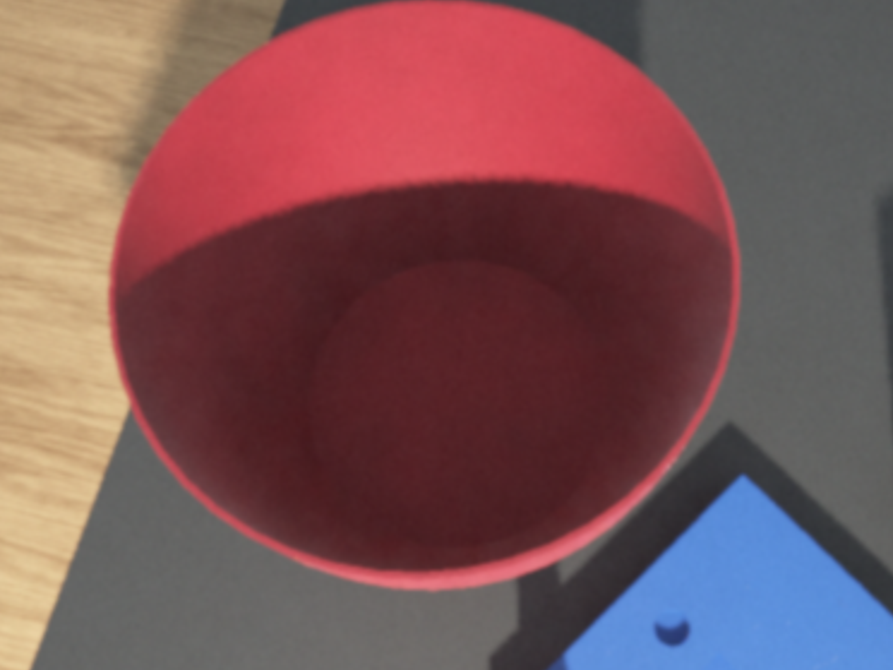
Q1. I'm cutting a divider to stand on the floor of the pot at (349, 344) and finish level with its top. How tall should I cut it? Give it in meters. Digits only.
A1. 0.16

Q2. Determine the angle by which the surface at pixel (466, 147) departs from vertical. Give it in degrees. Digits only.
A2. 11

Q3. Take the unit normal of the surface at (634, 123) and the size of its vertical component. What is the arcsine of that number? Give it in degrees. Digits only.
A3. 3

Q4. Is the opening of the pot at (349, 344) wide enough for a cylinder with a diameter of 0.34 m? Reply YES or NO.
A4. NO

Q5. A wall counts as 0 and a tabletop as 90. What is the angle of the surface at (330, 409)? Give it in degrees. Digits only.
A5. 90

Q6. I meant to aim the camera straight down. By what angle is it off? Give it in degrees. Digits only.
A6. 22

